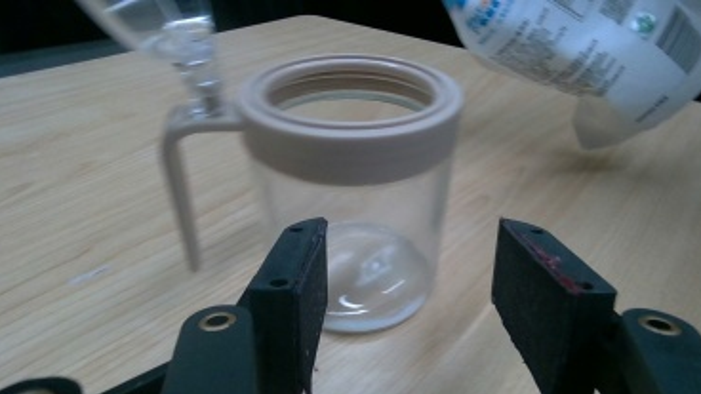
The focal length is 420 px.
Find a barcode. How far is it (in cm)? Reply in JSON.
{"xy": [679, 42], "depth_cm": 23.0}
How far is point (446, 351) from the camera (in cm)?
17.1
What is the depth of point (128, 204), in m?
0.25
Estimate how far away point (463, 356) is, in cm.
16.9
